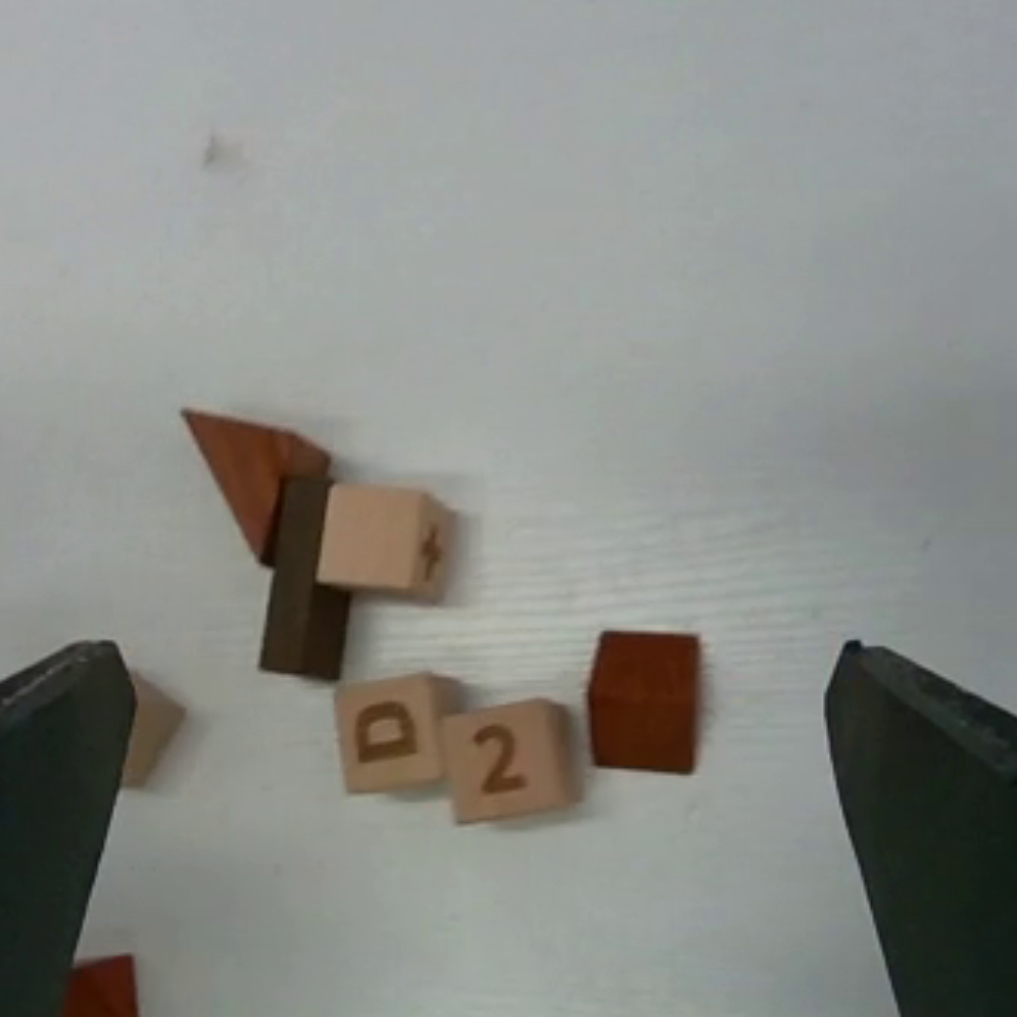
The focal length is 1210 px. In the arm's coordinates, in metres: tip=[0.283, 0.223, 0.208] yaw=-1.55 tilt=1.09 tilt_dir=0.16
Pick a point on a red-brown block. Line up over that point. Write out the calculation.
Red-brown block: at (647, 669)
Spot straight below the gripper: (671, 725)
Gap right in the image ≈ -0.006 m
Gap up in the image ≈ 0.015 m
Image right, in the arm's axes = (cos(yaw), sin(yaw)) = (cos(-1.55), sin(-1.55)) = (0.021, -1.000)
Image up, in the arm's axes = (-sin(yaw), cos(yaw)) = (1.000, 0.021)
Move = gap right × image right + gap up × image up = -0.006 × (0.021, -1.000) + 0.015 × (1.000, 0.021) = (0.015, 0.006) m
Goal = tip + move = (0.283, 0.223) + (0.015, 0.006) = (0.298, 0.229) m
Distance to move = √(0.015² + 0.006²) = 0.016 m
Lined up before the move (within 0.02 m)? 0.016 < 0.02, so yes
